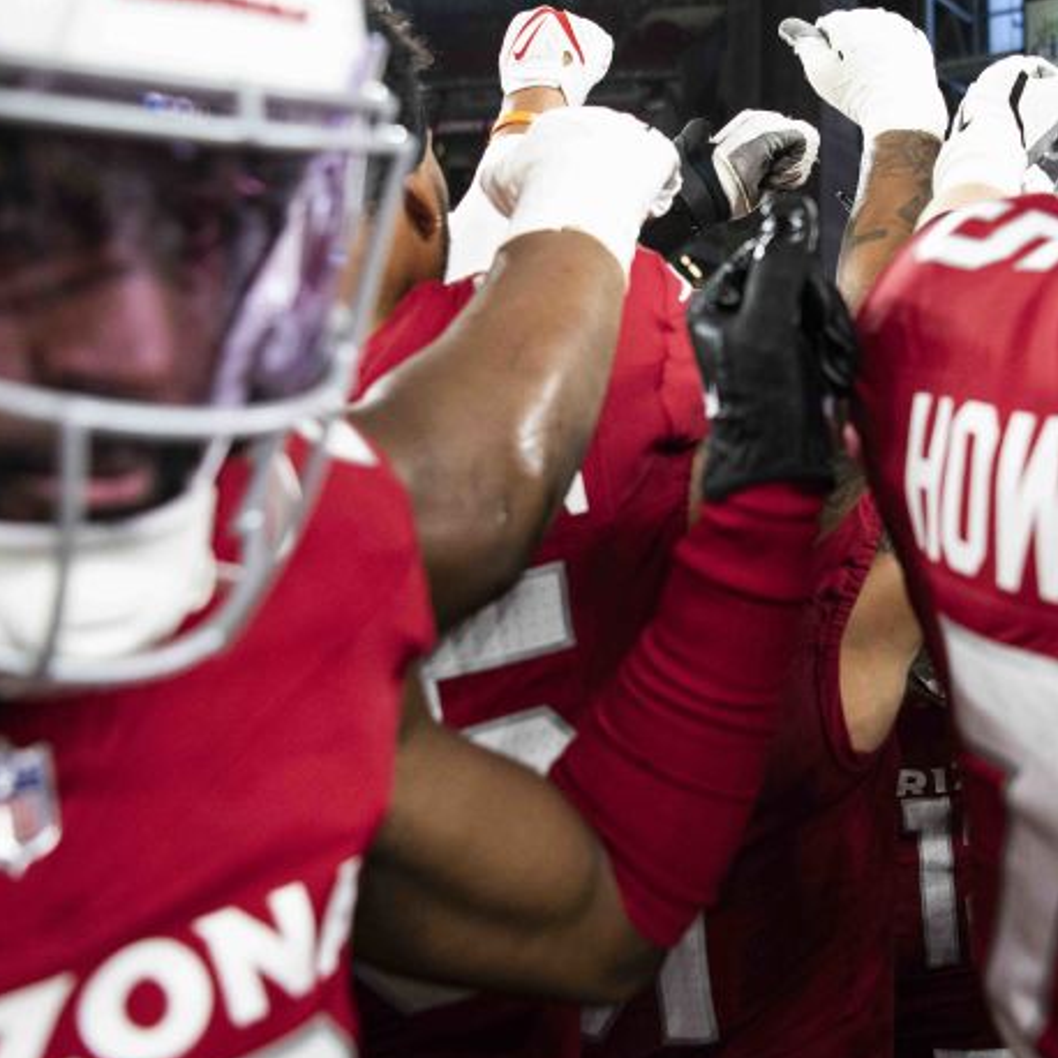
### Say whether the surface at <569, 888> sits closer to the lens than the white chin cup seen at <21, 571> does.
No

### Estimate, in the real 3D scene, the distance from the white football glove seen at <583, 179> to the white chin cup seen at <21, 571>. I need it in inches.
19.9 inches

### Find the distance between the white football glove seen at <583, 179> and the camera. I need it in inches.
40.6 inches

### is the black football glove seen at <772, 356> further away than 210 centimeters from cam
No

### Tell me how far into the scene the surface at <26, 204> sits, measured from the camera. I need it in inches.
21.9 inches

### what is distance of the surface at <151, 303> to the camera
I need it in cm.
57.8 centimeters

